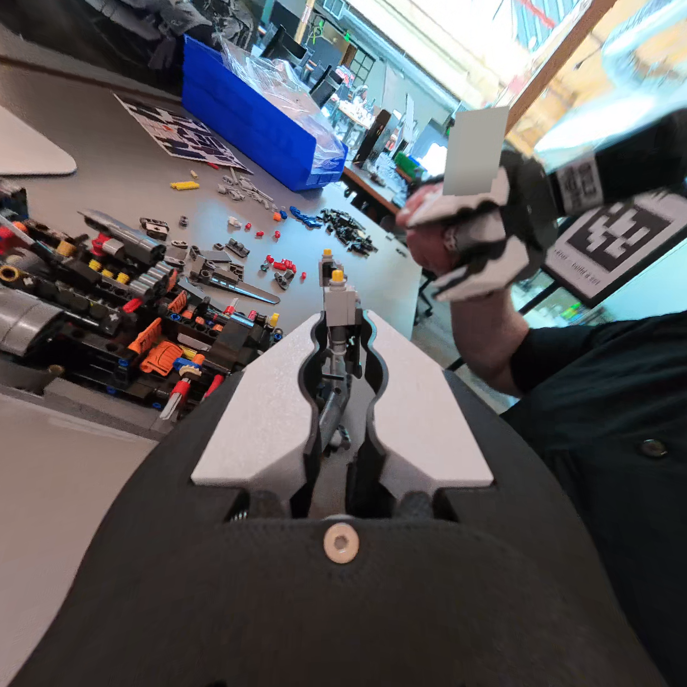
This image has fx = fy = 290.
How far is the yellow stick at (184, 185) from where the picture was taken?
about 36 centimetres
Find which of the spot at pixel (555, 20) and the printed sheet at (178, 137) lies farther from the camera.
the spot at pixel (555, 20)
In this picture, how far from the camera is the table at (111, 149)?
about 33 centimetres
